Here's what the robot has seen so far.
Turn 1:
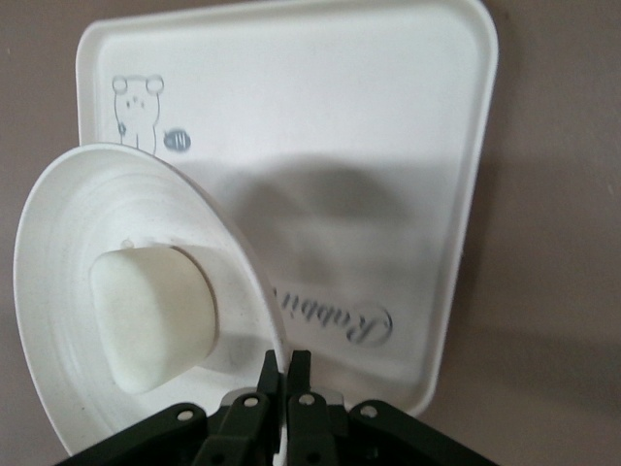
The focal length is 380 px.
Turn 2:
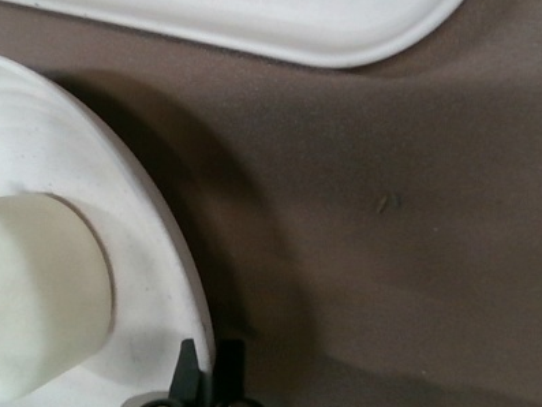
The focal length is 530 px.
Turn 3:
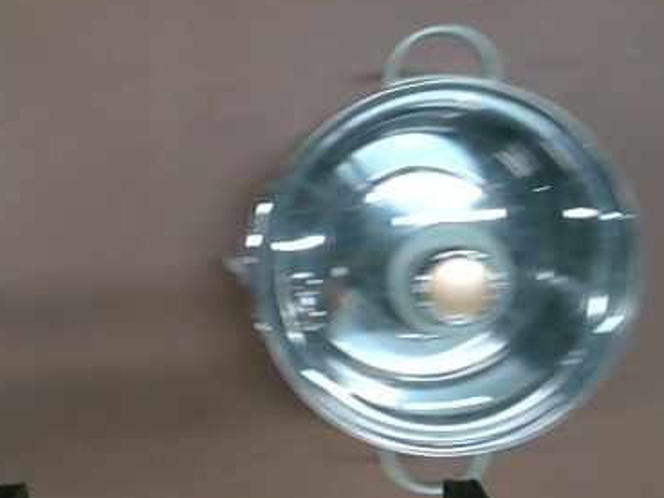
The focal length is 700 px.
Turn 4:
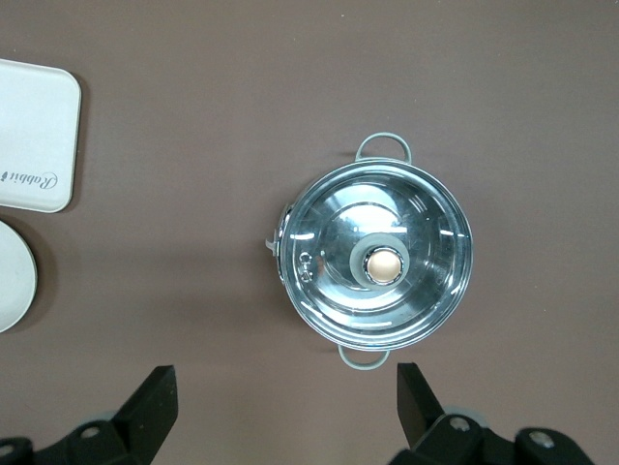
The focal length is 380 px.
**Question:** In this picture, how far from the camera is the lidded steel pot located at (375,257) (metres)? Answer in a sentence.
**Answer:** The range from the camera to the lidded steel pot located at (375,257) is 0.429 metres.

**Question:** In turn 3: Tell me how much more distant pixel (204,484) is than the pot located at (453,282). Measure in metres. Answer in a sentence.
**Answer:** The extra depth of pixel (204,484) over the pot located at (453,282) is 0.191 metres.

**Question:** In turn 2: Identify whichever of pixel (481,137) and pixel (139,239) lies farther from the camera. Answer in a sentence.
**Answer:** Checking pixel (481,137) against pixel (139,239), the farther from the camera turns out to be pixel (139,239).

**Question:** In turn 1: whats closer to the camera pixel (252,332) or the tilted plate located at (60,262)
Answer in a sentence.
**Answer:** Out of pixel (252,332) and the tilted plate located at (60,262), closest to the camera is pixel (252,332).

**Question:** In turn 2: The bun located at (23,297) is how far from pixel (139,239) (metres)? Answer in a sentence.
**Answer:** Taking depth into account, pixel (139,239) and the bun located at (23,297) are 0.038 metres apart.

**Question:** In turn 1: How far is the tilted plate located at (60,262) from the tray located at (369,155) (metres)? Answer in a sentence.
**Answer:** The tray located at (369,155) lies at a distance from the tilted plate located at (60,262) of about 0.190 metres.

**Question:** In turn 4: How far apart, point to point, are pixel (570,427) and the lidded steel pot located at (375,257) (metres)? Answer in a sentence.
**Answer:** The lidded steel pot located at (375,257) lies at a distance from pixel (570,427) of about 0.516 metres.

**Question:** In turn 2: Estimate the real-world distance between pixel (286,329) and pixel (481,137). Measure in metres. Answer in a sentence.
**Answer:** The distance separating pixel (286,329) and pixel (481,137) is roughly 0.079 metres.

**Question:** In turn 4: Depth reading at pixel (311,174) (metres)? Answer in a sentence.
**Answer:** Pixel (311,174) lies at roughly 0.589 metres from the camera.

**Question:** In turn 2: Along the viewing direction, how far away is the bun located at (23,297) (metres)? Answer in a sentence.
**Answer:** The bun located at (23,297) is at a depth of 0.152 metres.

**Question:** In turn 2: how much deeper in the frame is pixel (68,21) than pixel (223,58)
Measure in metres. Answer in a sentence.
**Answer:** Subtracting the depth of pixel (223,58) from that of pixel (68,21) gives 0.026 metres.

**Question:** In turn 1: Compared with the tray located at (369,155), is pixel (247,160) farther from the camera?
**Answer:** Yes

